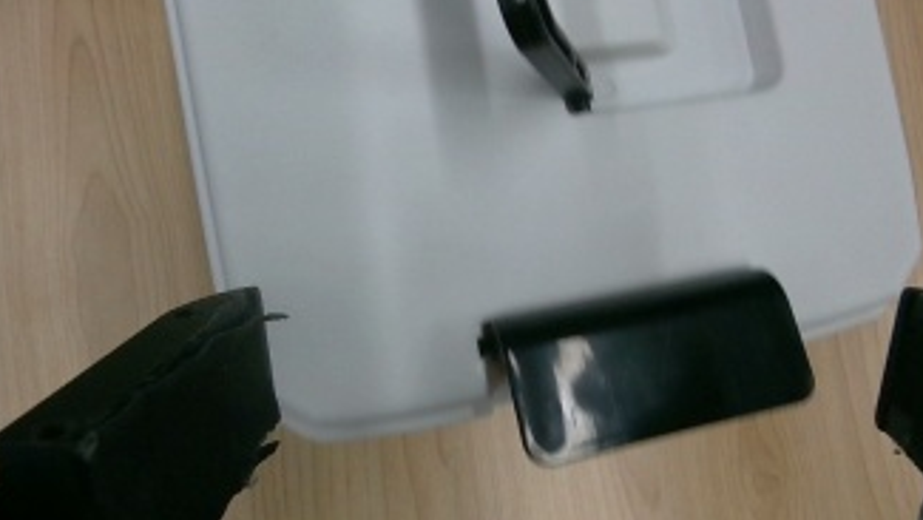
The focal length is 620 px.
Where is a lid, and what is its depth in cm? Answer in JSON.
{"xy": [393, 188], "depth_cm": 13.9}
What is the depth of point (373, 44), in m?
0.14
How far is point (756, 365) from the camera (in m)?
0.13
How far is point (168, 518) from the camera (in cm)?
6.6
